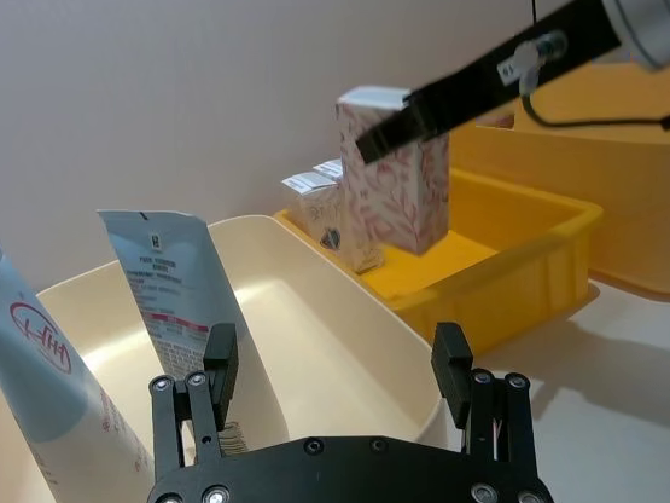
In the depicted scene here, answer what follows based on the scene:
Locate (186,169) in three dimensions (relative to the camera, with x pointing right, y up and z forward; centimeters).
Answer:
(-14.2, 7.8, 44.9)

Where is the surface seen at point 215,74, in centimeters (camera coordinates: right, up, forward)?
(-11.0, 16.3, 43.3)

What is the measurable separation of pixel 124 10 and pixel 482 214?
0.358 m

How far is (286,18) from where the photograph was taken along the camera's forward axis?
44.3cm

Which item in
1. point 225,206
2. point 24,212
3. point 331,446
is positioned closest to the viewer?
point 331,446

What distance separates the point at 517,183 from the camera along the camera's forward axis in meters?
0.402

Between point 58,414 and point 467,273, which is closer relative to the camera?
point 58,414

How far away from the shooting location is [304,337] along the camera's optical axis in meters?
0.398

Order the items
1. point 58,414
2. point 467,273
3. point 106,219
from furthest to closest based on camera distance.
point 467,273 → point 106,219 → point 58,414

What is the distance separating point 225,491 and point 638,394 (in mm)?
260

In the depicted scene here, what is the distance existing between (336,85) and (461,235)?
199 millimetres

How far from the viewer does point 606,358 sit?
0.305 meters

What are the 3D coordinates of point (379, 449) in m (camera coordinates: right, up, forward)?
(0.011, -0.051, 0.122)

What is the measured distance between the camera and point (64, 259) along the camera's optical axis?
16.85 inches

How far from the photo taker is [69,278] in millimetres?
435

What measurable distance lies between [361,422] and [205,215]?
0.264 metres

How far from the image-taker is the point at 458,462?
11.8 cm

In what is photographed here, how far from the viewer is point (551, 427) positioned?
270 millimetres

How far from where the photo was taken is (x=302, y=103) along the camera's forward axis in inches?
18.69

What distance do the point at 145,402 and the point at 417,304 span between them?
0.236 metres

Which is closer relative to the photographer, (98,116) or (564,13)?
(564,13)

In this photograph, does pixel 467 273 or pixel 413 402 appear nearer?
pixel 413 402

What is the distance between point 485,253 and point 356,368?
18.9 centimetres
